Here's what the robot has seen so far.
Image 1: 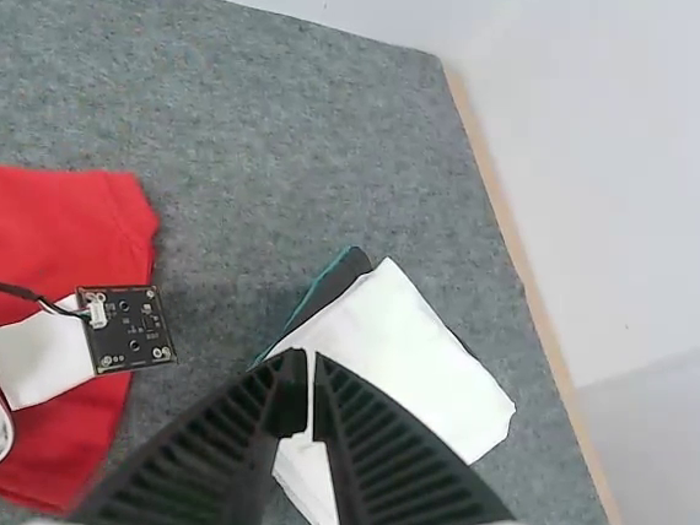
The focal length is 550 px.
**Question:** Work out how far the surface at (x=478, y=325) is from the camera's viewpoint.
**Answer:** Approximately 51.0 cm

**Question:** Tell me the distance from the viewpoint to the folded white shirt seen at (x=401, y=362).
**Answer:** Approximately 37.8 cm

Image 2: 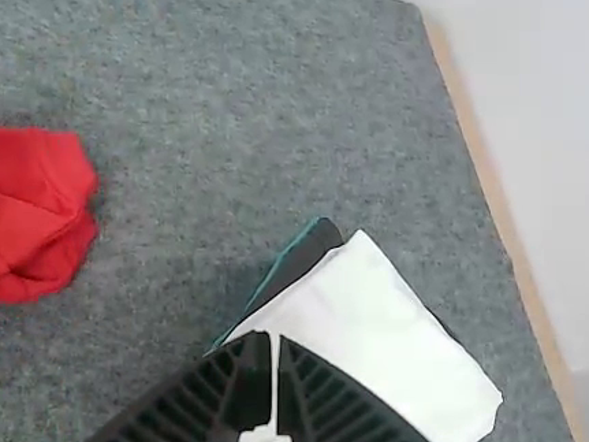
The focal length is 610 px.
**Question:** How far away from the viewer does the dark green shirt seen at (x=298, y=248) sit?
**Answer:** Approximately 41.5 cm

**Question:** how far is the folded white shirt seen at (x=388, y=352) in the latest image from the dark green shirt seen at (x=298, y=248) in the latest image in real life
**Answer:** Approximately 9.2 cm

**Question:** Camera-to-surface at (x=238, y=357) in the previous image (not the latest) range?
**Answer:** Approximately 38.4 cm

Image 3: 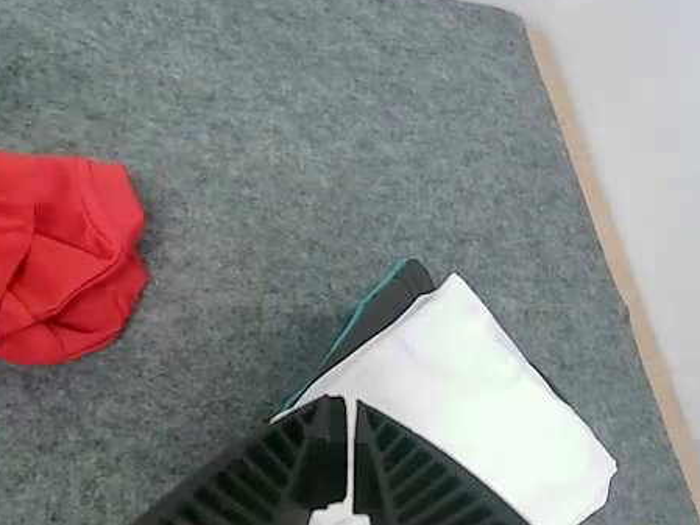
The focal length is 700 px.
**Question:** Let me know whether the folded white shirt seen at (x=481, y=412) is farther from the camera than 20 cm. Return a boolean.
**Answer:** True

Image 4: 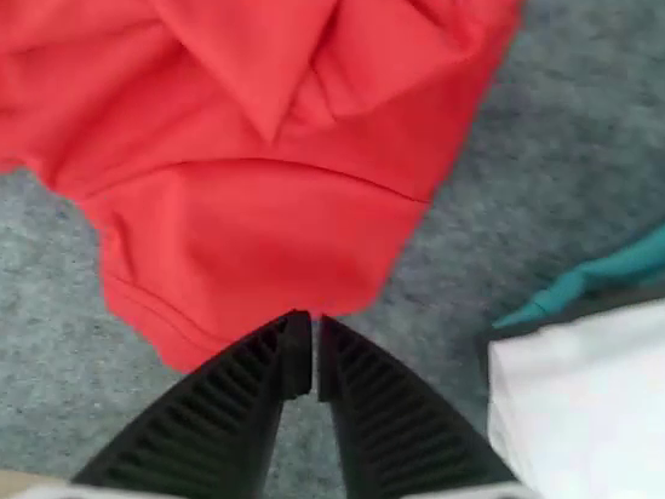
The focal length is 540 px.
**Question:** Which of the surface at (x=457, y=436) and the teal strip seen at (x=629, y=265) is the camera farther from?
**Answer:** The teal strip seen at (x=629, y=265)

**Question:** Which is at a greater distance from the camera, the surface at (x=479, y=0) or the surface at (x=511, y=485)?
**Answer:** The surface at (x=479, y=0)

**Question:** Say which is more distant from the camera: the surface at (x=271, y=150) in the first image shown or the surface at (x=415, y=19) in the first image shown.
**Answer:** The surface at (x=415, y=19) in the first image shown

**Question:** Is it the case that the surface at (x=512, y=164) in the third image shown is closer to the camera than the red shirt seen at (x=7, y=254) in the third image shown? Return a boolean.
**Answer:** False

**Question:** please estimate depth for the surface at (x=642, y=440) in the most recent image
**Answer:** Approximately 18.7 cm

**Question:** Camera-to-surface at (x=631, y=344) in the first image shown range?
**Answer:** Approximately 49.6 cm

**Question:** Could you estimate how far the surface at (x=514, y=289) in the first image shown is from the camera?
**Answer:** Approximately 55.5 cm

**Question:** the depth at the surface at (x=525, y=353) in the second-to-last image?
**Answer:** Approximately 48.0 cm

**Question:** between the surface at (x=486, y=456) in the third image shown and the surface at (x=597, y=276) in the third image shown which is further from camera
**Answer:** The surface at (x=597, y=276) in the third image shown

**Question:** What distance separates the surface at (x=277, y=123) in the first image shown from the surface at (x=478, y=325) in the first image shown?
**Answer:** Approximately 25.9 cm

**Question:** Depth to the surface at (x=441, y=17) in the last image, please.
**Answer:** Approximately 18.2 cm

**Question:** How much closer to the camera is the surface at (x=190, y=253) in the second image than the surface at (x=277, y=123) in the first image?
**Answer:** 8.7 cm

